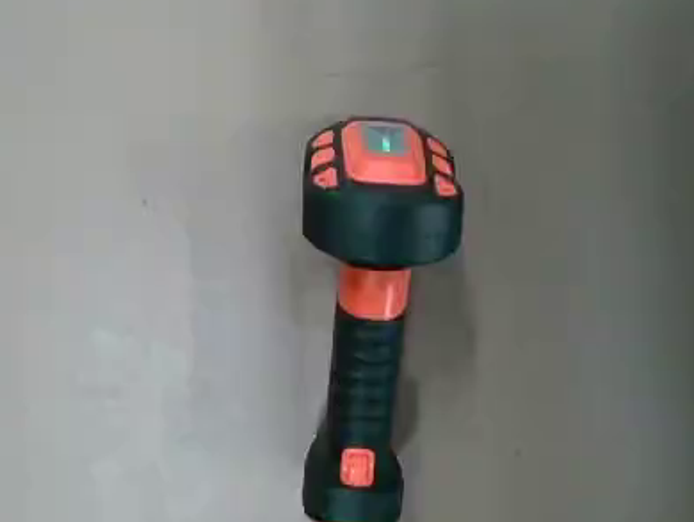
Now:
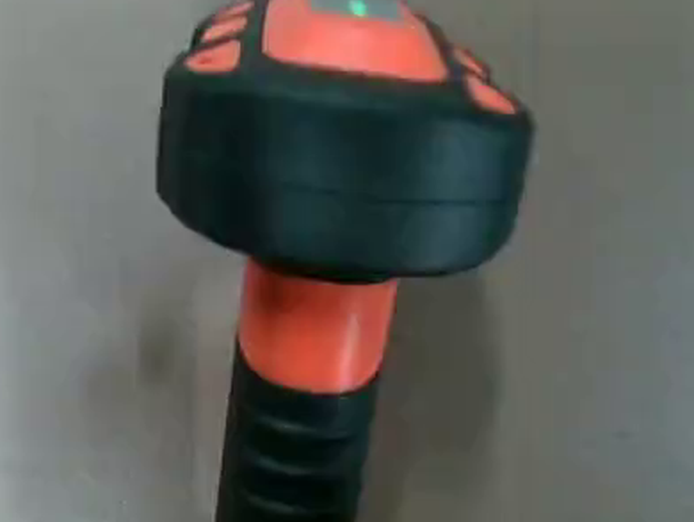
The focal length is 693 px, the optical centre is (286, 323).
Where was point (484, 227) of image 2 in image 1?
[444, 243]
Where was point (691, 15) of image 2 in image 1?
[577, 115]
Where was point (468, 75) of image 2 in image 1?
[437, 175]
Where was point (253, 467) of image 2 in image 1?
[346, 356]
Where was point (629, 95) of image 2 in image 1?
[544, 161]
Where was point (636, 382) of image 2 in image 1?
[560, 324]
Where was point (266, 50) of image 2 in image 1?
[347, 174]
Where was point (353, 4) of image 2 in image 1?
[384, 142]
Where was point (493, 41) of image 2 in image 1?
[465, 136]
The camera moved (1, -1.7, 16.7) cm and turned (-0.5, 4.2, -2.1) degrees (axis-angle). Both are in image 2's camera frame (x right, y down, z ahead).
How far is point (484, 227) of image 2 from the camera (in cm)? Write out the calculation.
Match in image 1: (444, 243)
Lens distortion: small
With the camera's turn undone = (444, 243) rotated by (0.5, -4.2, 2.1) degrees = (394, 243)
Disparity in x = 394 − 484 = -90 px
Pixels from centre = 394 − 286 = 108 px
Depth = (focal length × move right − pixels from centre × move ahead) / disparity = (693 × 1 − 108 × 16.7) / (-90) = (693 − 1803.6) / (-90) = -1110.6 / (-90) = 12.3 cm
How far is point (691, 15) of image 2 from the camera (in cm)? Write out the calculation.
Match in image 1: (577, 115)
Lens distortion: small
With the camera's turn undone = (577, 115) rotated by (0.5, -4.2, 2.1) degrees = (527, 124)
Disparity in x = 527 − 691 = -164 px
Pixels from centre = 527 − 286 = 241 px
Depth = (focal length × move right − pixels from centre × move ahead) / disparity = (693 × 1 − 241 × 16.7) / (-164) = (693 − 4024.7) / (-164) = -3331.7 / (-164) = 20.3 cm
